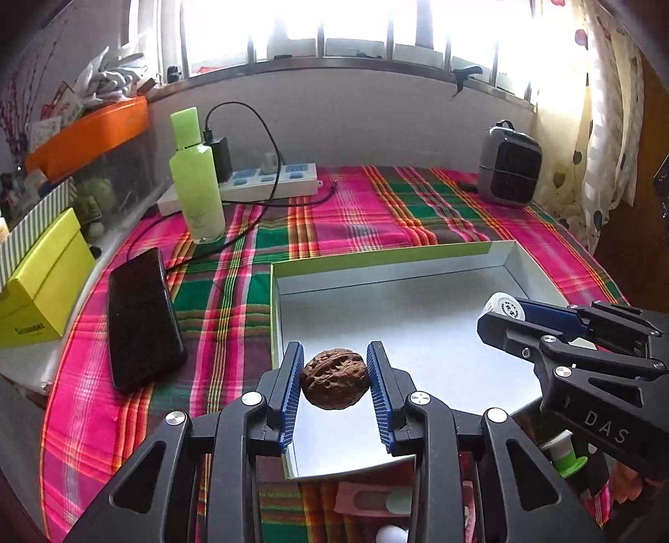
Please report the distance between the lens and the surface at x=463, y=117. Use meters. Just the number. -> 0.452
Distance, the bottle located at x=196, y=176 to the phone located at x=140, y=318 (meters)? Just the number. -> 0.149
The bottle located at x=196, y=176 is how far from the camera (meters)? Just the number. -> 0.218
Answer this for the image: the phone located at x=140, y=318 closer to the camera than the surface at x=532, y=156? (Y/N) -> Y
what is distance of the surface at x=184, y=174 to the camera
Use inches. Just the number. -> 8.3
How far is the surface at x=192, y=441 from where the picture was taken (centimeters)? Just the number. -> 6.0
